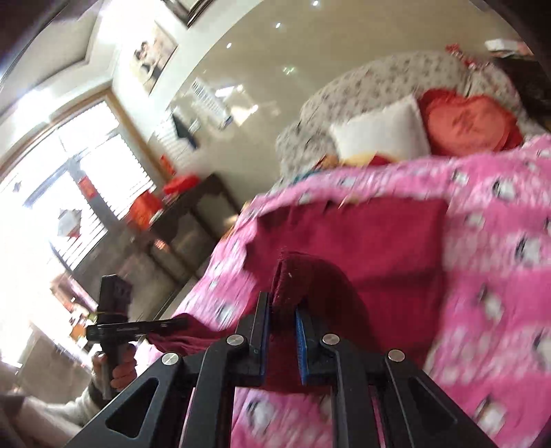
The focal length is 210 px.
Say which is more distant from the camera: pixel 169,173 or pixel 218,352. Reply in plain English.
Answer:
I think pixel 169,173.
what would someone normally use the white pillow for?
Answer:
it's for resting your head on or leaning against.
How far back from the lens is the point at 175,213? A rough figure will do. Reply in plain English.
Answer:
Close to 166 centimeters.
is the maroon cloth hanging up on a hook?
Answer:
no, it's lying on the bed
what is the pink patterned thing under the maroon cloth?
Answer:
that's a bed covered with a pink patterned sheet.
